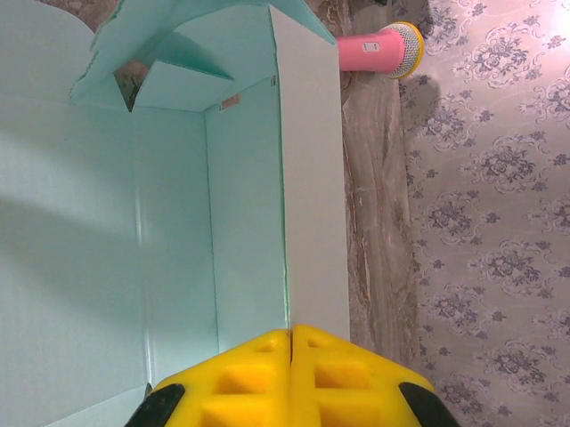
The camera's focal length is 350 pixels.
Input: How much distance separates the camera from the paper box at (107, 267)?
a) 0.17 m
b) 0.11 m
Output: a) 0.17 m
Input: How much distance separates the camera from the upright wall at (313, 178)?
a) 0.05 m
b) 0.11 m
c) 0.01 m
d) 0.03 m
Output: b) 0.11 m
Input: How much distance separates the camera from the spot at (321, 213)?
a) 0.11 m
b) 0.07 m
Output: a) 0.11 m
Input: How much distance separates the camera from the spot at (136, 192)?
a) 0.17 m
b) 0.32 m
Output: a) 0.17 m
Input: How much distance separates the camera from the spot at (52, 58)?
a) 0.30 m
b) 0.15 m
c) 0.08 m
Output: b) 0.15 m
